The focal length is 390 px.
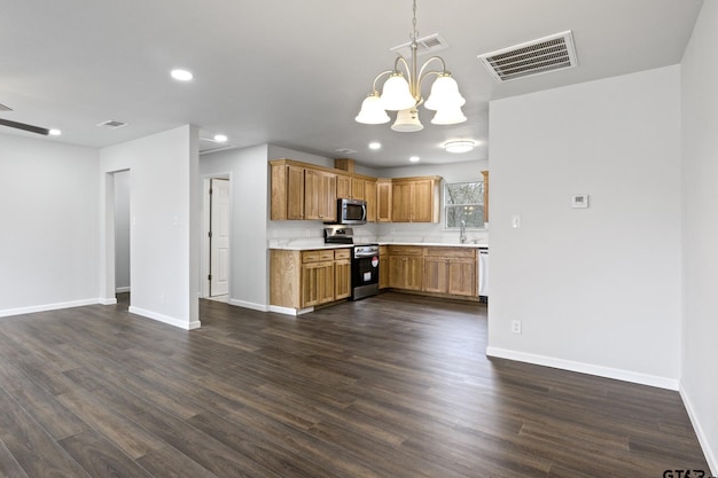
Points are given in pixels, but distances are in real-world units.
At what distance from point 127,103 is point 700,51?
183 inches

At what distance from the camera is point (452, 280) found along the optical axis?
6.79 metres

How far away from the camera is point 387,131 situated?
4997mm

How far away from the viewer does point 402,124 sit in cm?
213

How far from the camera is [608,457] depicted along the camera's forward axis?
209 cm

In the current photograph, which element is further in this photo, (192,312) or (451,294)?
(451,294)

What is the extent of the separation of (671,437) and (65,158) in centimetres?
761

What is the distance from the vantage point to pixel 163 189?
509cm

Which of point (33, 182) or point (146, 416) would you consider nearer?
point (146, 416)

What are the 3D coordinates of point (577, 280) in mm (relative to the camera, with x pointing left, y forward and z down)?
(-1854, 3278, 349)

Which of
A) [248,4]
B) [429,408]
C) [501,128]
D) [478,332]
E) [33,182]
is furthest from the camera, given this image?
[33,182]

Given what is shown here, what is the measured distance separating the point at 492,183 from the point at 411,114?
5.93 feet

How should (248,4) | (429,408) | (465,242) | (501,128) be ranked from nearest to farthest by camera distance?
1. (248,4)
2. (429,408)
3. (501,128)
4. (465,242)

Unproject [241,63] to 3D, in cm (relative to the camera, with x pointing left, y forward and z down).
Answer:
(90, 293, -134)

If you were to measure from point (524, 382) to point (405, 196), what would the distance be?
505 centimetres

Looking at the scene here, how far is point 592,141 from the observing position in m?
3.20

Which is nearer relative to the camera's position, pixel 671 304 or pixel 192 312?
pixel 671 304

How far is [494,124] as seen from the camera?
3659mm

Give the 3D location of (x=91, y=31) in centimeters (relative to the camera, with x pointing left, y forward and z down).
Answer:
(171, 244, -132)

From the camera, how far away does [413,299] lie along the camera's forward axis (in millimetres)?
6731

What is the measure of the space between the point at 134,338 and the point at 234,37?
3.44 m

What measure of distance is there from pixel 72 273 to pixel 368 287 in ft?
15.4

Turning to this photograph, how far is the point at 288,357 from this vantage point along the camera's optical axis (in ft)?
12.0
